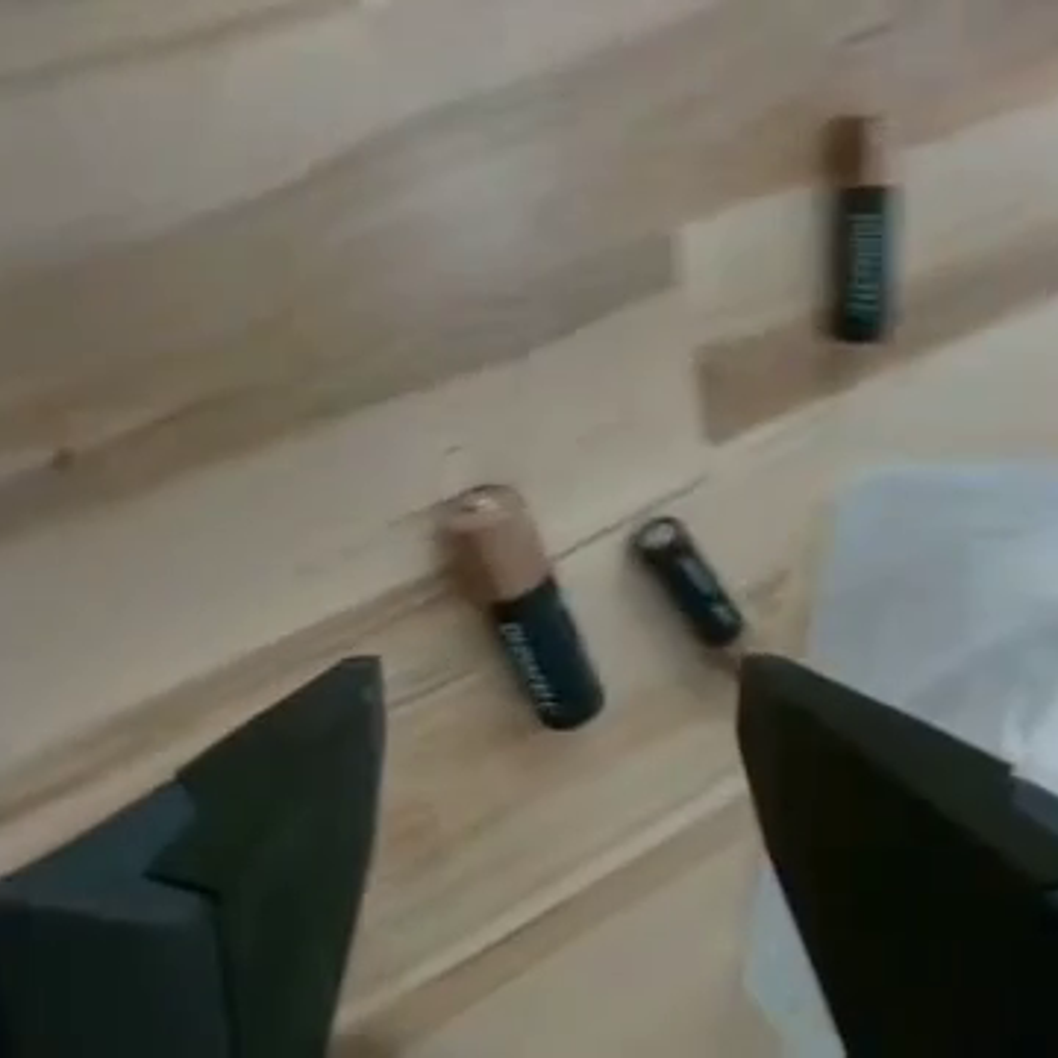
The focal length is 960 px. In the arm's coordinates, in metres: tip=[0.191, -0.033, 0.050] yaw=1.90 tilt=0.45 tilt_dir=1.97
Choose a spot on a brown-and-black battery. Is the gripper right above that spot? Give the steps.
Brown-and-black battery: at (527, 621)
Where the gripper would land: (372, 531)
Gap right in the picture: about 0.028 m
Gap up in the picture: about -0.020 m
Picture right, in the arm's axes = (cos(yaw), sin(yaw)) = (cos(1.90), sin(1.90)) = (-0.323, 0.946)
Picture up, in the arm's axes = (-sin(yaw), cos(yaw)) = (-0.946, -0.323)
Move = gap right * picture right + gap up * picture up = 0.028 * (-0.323, 0.946) + (-0.020) * (-0.946, -0.323) = (0.010, 0.033) m
Goal = tip + move = (0.191, -0.033) + (0.010, 0.033) = (0.201, 0.000) m
Distance to move = sqrt(0.010^2 + 0.033^2) = 0.034 m
Lined up (within 0.02 m)? 0.034 >= 0.02, so no
